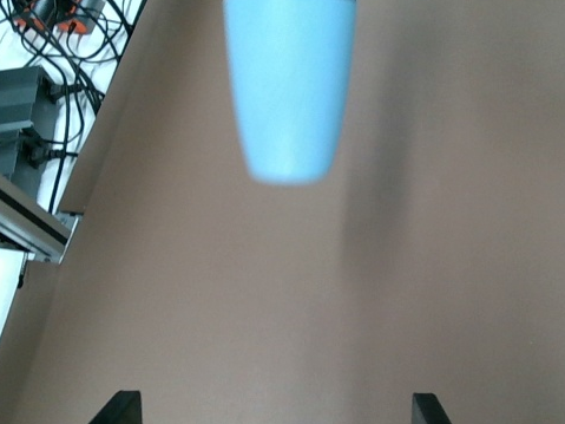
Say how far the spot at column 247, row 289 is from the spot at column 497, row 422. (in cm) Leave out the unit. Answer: 32.4
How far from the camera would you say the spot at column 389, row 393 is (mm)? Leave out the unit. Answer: 502
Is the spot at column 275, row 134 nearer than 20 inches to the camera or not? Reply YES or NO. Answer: YES
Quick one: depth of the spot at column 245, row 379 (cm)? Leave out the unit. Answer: 52.7
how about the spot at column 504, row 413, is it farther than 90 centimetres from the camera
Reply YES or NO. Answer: NO
